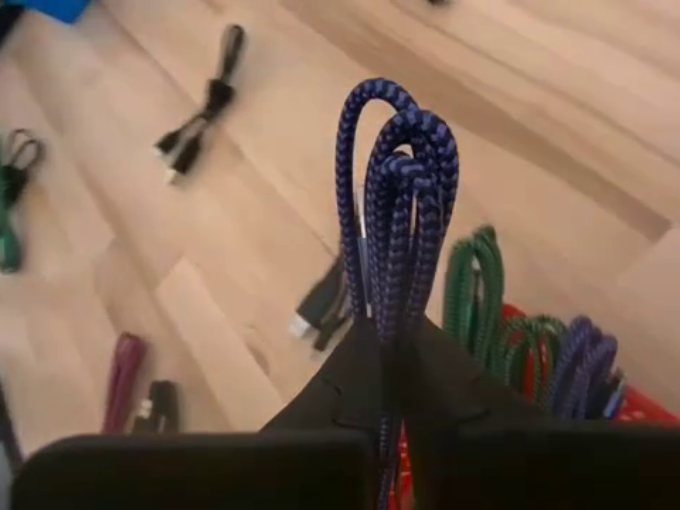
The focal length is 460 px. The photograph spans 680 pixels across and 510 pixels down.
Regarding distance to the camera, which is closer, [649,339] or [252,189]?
[649,339]

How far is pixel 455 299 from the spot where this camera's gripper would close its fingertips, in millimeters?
95

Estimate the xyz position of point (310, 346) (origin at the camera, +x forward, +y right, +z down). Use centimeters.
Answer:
(30.5, -1.9, 6.1)

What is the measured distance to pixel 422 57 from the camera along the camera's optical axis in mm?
318

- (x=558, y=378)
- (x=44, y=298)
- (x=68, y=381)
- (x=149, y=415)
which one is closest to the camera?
(x=558, y=378)

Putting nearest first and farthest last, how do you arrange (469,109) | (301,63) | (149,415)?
(469,109) < (149,415) < (301,63)

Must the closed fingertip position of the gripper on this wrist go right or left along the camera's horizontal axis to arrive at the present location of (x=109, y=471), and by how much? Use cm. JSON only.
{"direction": "left", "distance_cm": 2.8}

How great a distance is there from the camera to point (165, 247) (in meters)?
0.39

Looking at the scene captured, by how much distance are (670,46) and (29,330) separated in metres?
0.56

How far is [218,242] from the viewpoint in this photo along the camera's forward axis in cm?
36.1

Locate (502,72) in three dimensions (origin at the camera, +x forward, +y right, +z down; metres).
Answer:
(0.290, 0.103, -0.115)

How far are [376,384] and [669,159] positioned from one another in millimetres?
246

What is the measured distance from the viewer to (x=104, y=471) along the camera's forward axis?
0.115 ft

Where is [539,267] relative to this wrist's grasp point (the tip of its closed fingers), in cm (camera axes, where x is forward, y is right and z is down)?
(14.5, 10.0, -1.3)

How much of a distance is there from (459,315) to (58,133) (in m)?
0.50

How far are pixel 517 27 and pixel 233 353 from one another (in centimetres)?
29.1

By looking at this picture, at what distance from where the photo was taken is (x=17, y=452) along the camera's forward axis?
0.41 meters

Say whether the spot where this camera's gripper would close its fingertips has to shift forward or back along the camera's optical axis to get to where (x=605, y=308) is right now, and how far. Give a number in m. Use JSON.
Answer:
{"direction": "forward", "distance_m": 0.126}

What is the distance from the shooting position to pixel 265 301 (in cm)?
32.9

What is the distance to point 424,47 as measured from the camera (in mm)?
319

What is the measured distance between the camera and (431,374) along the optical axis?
75mm

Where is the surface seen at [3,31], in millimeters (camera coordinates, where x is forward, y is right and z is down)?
(607, -446, -296)

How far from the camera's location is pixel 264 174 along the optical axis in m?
0.36

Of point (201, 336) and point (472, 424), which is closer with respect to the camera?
point (472, 424)

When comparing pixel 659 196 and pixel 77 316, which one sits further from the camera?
pixel 77 316

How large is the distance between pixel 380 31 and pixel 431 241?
0.30 meters

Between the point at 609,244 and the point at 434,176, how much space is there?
0.659 feet
